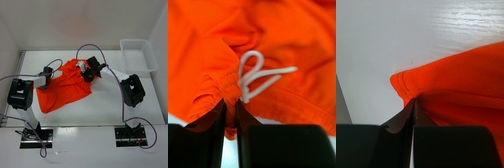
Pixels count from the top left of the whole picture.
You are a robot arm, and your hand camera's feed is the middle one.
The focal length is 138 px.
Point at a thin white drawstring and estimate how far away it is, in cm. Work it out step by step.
Position in the image: (256, 73)
Edges: (247, 51), (270, 85)
Span in pixels = √((270 - 247)² + (85 - 51)²) = 41 px
Physical span ≈ 5.4 cm
Depth = focal length · physical span / span in pixels = 138 · 5.4 / 41 = 18.2 cm
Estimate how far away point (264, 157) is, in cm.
2.9
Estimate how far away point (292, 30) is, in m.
0.169
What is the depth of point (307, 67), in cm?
18.3
